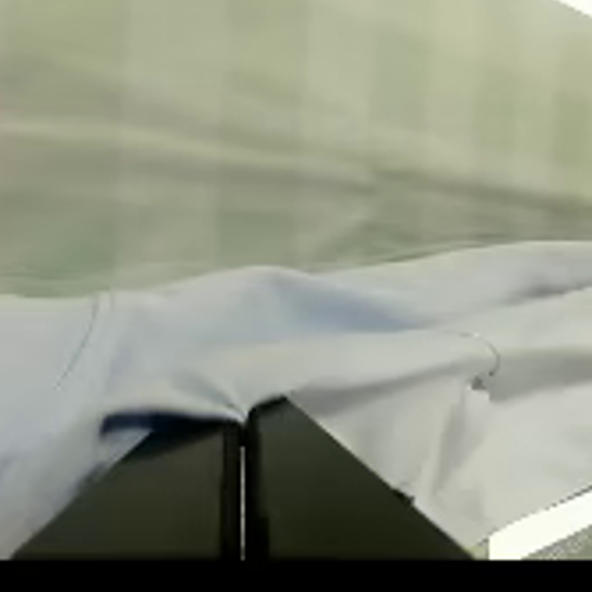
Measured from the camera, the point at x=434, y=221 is 368 mm away.
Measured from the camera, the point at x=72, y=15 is 232 mm away.
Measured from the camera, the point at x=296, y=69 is 299 mm away.
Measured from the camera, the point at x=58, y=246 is 232 mm away.
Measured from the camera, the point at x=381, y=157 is 338 mm away.
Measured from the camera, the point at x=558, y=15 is 442 mm away.
